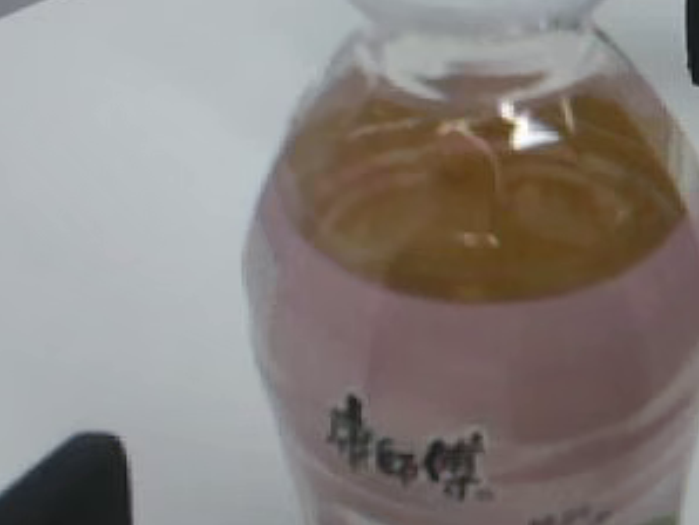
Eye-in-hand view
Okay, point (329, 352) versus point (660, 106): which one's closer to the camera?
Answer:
point (329, 352)
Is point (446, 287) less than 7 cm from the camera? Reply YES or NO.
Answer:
NO
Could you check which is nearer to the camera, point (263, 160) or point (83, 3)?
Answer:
point (263, 160)
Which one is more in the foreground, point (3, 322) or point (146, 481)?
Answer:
point (146, 481)
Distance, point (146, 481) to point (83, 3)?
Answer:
approximately 26.2 cm
